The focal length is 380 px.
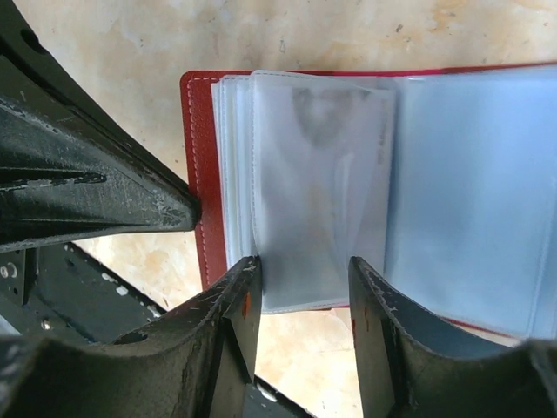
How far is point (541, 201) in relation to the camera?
0.410 feet

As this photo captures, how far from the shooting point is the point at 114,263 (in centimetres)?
27.5

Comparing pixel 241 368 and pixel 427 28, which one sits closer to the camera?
pixel 241 368

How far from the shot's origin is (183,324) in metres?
0.083

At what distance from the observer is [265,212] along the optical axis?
0.465 feet

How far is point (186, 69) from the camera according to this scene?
0.206m

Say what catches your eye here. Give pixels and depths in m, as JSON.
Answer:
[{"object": "dark red card holder", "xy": [203, 131], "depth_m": 0.146}]

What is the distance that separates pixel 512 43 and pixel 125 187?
14.8cm

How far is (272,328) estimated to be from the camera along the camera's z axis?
0.211 metres

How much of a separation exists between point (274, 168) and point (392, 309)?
7.0 centimetres

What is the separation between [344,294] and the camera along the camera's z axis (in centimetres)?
15.9

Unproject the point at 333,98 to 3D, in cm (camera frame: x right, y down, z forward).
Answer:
(2.1, -4.0, 13.7)

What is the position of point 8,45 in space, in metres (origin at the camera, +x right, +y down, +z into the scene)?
(-0.085, -0.052, 0.127)

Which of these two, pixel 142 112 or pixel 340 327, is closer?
pixel 340 327

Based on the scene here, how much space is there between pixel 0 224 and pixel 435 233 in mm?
165

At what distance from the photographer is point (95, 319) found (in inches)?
11.65

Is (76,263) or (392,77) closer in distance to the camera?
(392,77)

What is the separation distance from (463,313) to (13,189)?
0.176m
